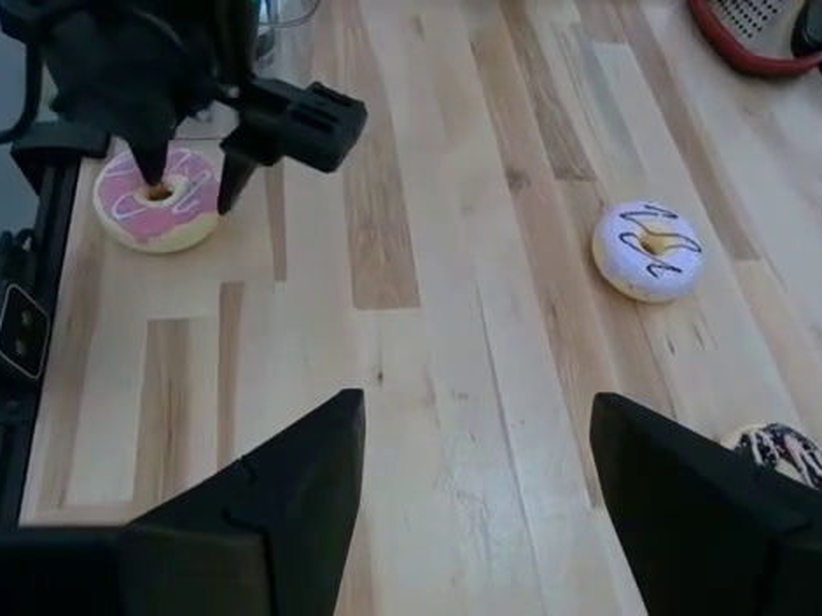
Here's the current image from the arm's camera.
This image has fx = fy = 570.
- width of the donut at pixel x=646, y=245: 81 millimeters.
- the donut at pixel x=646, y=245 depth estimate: 434 millimeters.
